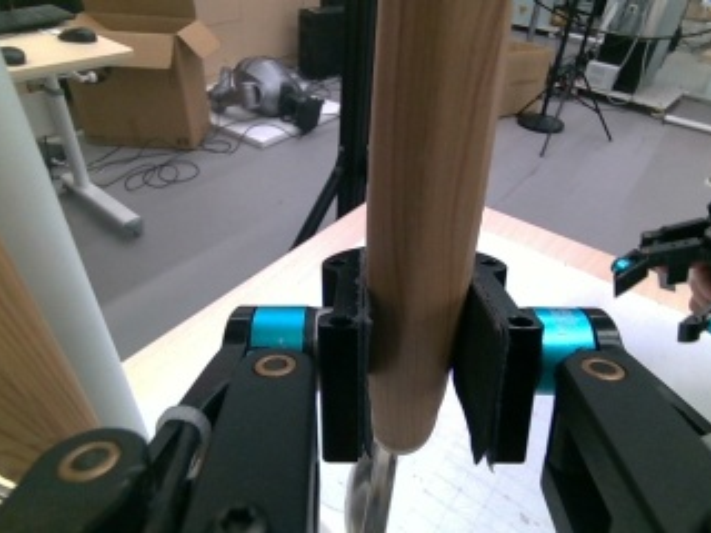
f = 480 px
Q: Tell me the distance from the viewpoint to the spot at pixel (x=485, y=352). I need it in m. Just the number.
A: 0.081
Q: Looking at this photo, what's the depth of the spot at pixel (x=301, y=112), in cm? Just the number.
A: 251.4
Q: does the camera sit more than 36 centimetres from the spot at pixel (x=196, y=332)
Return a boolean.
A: True
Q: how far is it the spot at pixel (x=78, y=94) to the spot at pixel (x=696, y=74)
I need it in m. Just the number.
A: 4.107
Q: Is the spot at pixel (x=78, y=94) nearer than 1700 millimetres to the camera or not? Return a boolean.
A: False
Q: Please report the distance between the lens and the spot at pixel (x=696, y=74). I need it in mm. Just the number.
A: 3548
